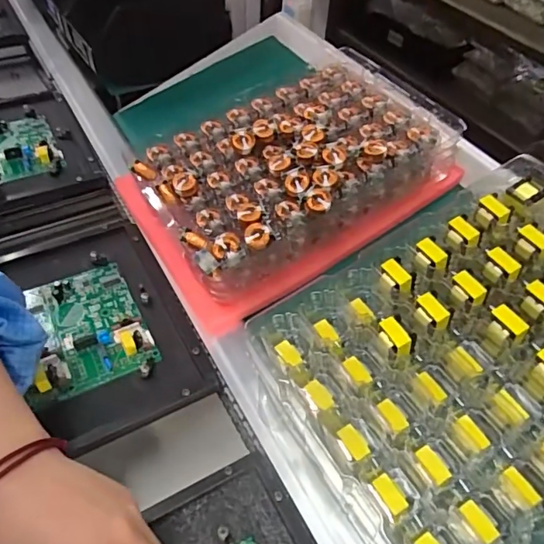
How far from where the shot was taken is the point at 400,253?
1.296 feet

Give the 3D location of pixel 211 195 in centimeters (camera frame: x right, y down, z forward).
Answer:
(-5.7, -7.2, 45.6)

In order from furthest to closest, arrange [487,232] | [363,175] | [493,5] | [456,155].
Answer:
1. [493,5]
2. [456,155]
3. [363,175]
4. [487,232]

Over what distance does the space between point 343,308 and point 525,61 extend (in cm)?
133.2

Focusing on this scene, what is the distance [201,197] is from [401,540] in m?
0.315

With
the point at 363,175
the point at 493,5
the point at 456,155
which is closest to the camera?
the point at 363,175

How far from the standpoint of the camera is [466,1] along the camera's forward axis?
1347 millimetres

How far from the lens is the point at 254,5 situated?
2.612 ft

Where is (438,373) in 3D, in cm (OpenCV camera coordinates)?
(12.6, 7.7, 36.4)

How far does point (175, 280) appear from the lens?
493mm

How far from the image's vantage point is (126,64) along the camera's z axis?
2.866ft

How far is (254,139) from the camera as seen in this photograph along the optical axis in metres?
0.462

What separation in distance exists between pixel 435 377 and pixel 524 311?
0.274 feet

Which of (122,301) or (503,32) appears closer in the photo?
(122,301)

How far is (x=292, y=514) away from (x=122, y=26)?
757 mm

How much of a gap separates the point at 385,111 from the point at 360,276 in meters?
0.191

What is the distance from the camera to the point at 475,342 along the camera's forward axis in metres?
0.372

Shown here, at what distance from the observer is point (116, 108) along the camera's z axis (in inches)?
25.41

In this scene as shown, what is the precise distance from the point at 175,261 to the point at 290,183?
0.148 meters

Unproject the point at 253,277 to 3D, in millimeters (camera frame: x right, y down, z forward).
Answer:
(-18, 5, 449)

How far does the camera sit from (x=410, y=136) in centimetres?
46.6

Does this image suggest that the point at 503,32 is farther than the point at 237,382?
Yes

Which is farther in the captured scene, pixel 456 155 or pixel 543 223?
pixel 456 155
